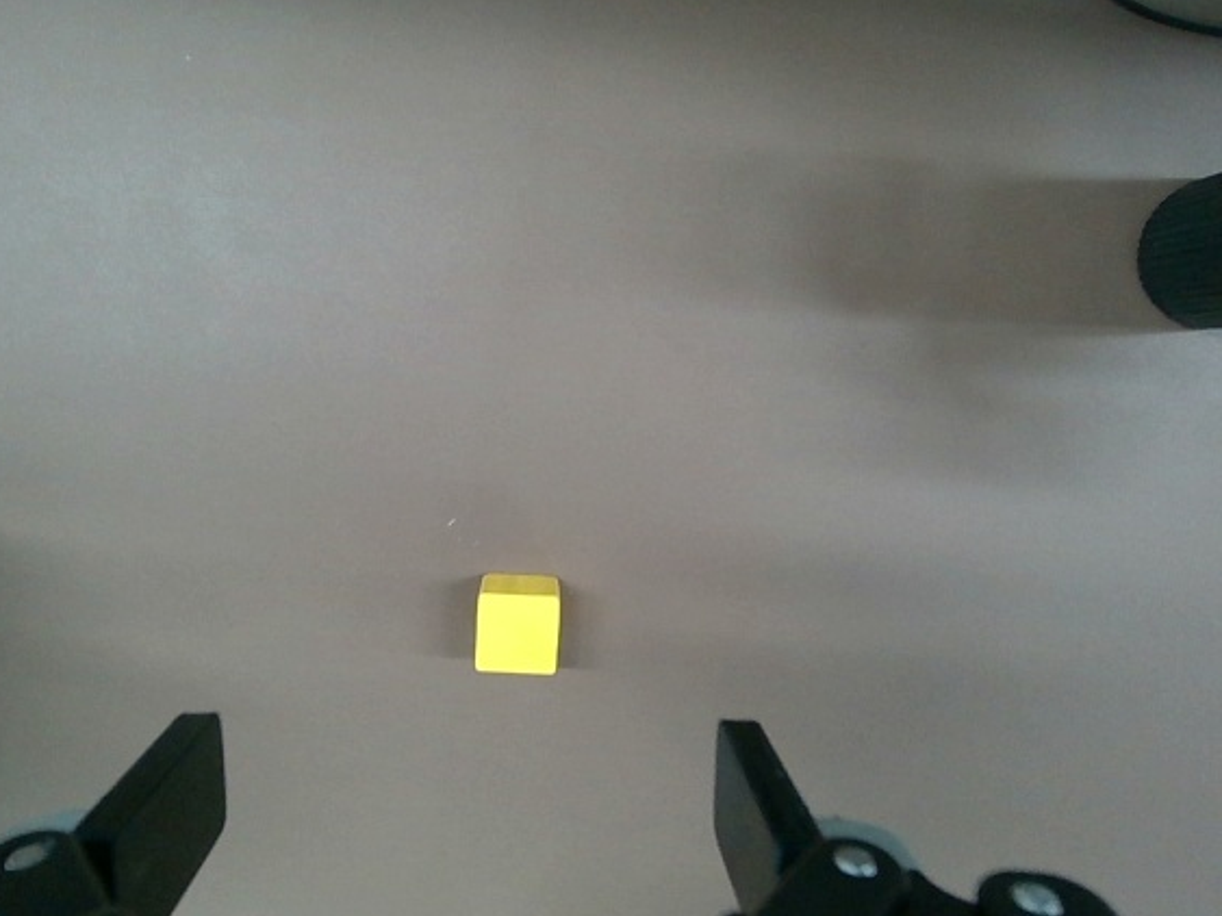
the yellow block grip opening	4.8 centimetres.
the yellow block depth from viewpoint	50.5 centimetres.
